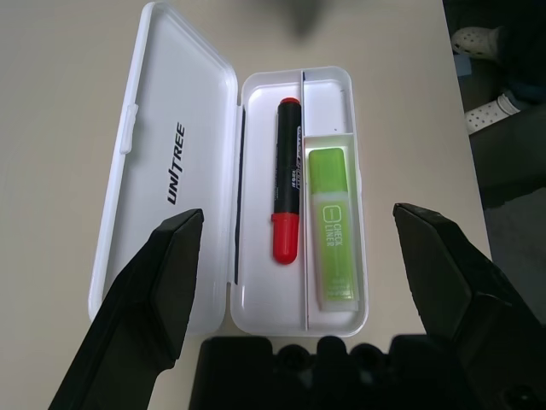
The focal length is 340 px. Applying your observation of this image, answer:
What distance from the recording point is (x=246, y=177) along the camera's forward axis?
25.7 cm

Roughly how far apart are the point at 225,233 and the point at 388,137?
0.144 meters

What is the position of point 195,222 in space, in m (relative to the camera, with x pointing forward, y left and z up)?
(0.116, 0.027, -0.006)

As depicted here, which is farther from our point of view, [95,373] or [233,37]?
[233,37]

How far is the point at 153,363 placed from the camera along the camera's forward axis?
86 mm

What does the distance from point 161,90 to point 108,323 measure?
163 millimetres

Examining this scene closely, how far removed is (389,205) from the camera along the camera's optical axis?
24.0cm

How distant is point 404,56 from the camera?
0.929ft

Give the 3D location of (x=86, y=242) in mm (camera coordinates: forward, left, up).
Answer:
(258, 144, -28)

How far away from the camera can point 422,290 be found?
10.1cm

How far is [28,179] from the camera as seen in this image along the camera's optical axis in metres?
0.284

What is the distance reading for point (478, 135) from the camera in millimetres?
426

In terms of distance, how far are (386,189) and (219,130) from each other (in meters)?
0.130

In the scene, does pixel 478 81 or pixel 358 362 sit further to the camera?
pixel 478 81

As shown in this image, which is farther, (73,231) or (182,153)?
(73,231)

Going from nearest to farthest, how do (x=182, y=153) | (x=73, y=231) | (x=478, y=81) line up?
(x=182, y=153) → (x=73, y=231) → (x=478, y=81)

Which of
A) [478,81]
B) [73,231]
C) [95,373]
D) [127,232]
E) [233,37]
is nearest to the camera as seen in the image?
[95,373]

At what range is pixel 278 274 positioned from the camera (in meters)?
0.233

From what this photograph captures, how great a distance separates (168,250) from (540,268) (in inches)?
43.63

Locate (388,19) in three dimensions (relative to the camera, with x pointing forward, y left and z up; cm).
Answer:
(29.9, -10.4, 16.8)

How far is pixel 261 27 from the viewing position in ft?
1.025

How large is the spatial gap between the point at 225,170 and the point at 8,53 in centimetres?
28.0

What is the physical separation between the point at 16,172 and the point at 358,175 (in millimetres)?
287
